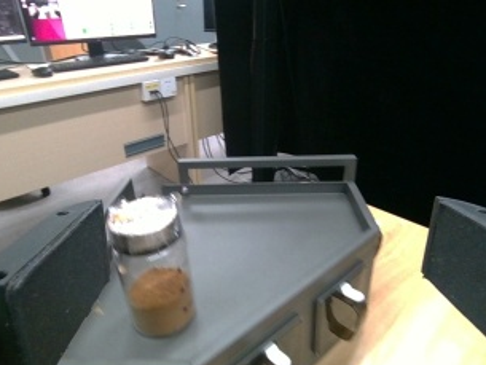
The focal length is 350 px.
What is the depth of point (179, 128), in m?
1.897
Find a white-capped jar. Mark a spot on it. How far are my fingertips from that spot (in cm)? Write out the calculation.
Where the fingertips would meet: at (257, 215), depth ≈ 11.4 cm
White-capped jar: at (144, 222), depth ≈ 25.8 cm
Forward = object depth - fingertip depth = 25.8 - 11.4 = 14.4 cm
Right of the fingertips ≈ -7.2 cm
Down from the fingertips ≈ 1.5 cm
Straight-line distance = √(forward² + right² + down²) = √(14.4² + (-7.2)² + 1.5²) = 16.2 cm
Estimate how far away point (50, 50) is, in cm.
203.8
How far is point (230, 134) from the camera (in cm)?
175.5
